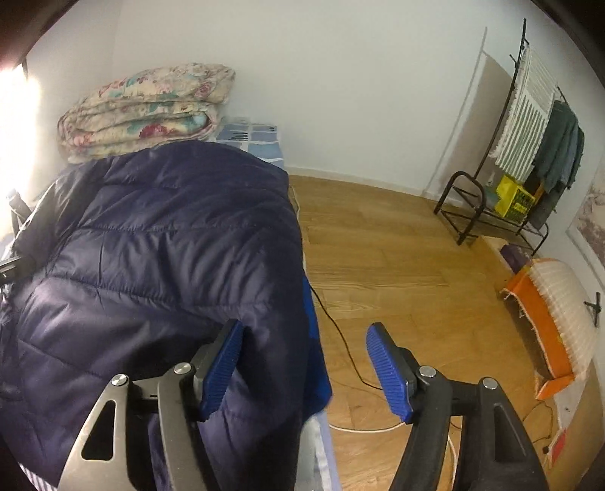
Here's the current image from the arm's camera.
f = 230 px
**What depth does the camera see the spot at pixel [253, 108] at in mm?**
1041 millimeters

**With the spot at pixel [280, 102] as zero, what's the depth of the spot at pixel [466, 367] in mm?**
-406 millimeters

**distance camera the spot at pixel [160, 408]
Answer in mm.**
48 millimeters

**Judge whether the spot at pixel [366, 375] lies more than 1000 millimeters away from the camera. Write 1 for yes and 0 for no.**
0

